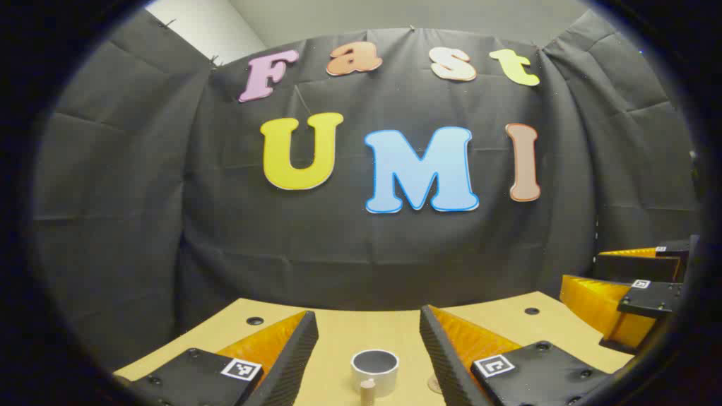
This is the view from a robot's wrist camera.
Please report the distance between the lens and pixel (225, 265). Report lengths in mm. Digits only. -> 694
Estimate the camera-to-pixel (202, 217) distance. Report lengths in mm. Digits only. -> 717
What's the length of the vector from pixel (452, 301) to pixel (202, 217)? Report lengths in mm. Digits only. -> 966
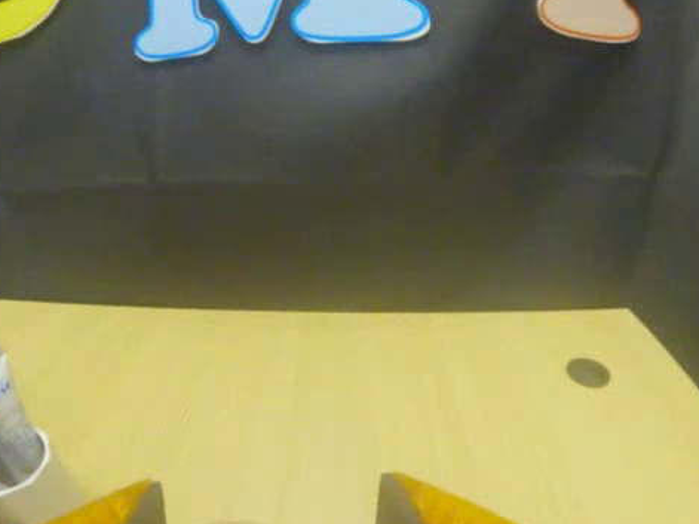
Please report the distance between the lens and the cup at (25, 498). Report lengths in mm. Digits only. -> 215
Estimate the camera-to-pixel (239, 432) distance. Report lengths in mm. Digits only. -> 392
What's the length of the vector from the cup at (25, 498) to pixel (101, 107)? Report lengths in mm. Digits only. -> 551
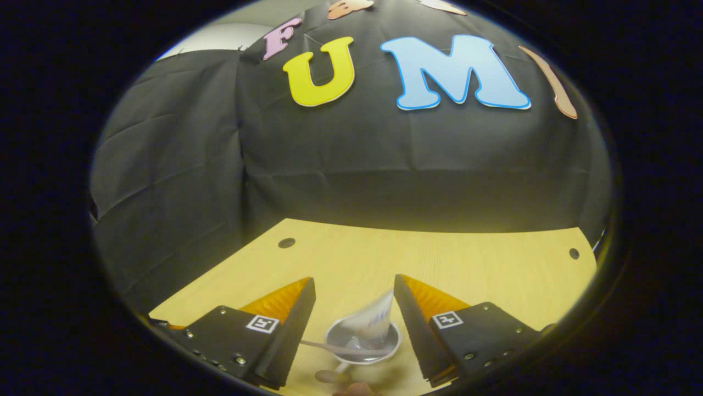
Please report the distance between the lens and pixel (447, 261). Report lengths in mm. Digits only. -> 323
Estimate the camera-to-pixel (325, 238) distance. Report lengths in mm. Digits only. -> 506
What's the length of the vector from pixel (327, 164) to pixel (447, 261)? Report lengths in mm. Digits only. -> 487
